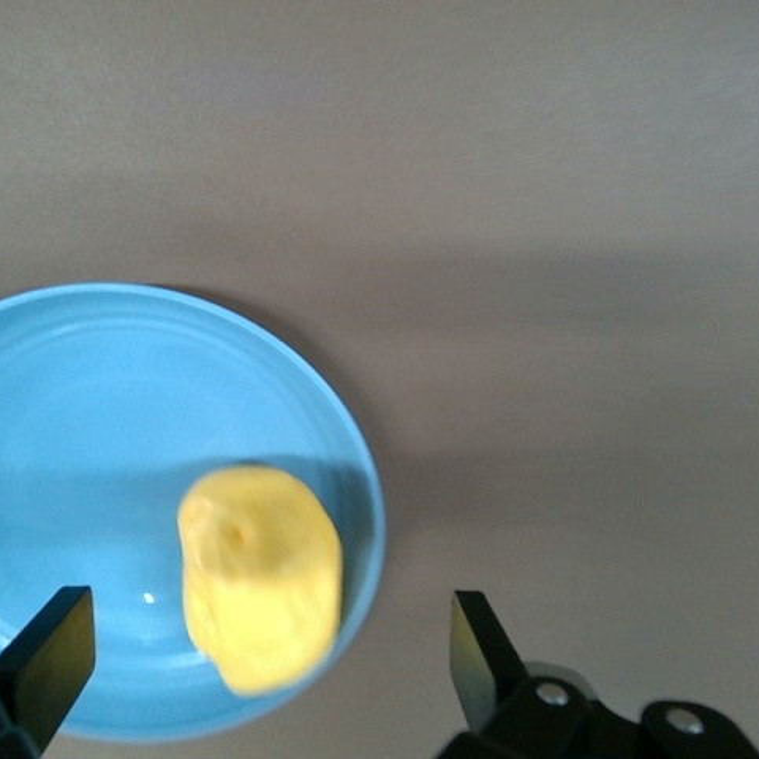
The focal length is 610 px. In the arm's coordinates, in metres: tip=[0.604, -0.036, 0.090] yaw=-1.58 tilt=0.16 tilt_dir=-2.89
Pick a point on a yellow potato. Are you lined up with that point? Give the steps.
Yellow potato: pixel (263, 577)
Spot straight below the gripper: (280, 500)
Gap right in the image ≈ -0.006 m
Gap up in the image ≈ -0.022 m
Image right, in the arm's axes = (cos(yaw), sin(yaw)) = (cos(-1.58), sin(-1.58)) = (-0.009, -1.000)
Image up, in the arm's axes = (-sin(yaw), cos(yaw)) = (1.000, -0.009)
Move = gap right × image right + gap up × image up = -0.006 × (-0.009, -1.000) + (-0.022) × (1.000, -0.009) = (-0.022, 0.006) m
Target = tip + move = (0.604, -0.036) + (-0.022, 0.006) = (0.582, -0.030) m
Distance to move = √((-0.022)² + 0.006²) = 0.023 m
Lined up (within 0.02 m)? 0.023 ≥ 0.02, so no
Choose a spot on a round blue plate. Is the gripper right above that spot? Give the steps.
Round blue plate: pixel (16, 459)
Spot straight below the gripper: (280, 500)
Gap right in the image ≈ -0.107 m
Gap up in the image ≈ 0.005 m
Image right, in the arm's axes = (cos(yaw), sin(yaw)) = (cos(-1.58), sin(-1.58)) = (-0.009, -1.000)
Image up, in the arm's axes = (-sin(yaw), cos(yaw)) = (1.000, -0.009)
Move = gap right × image right + gap up × image up = -0.107 × (-0.009, -1.000) + 0.005 × (1.000, -0.009) = (0.006, 0.107) m
Target = tip + move = (0.604, -0.036) + (0.006, 0.107) = (0.610, 0.071) m
Distance to move = √(0.006² + 0.107²) = 0.107 m
Lined up (within 0.02 m)? 0.107 ≥ 0.02, so no
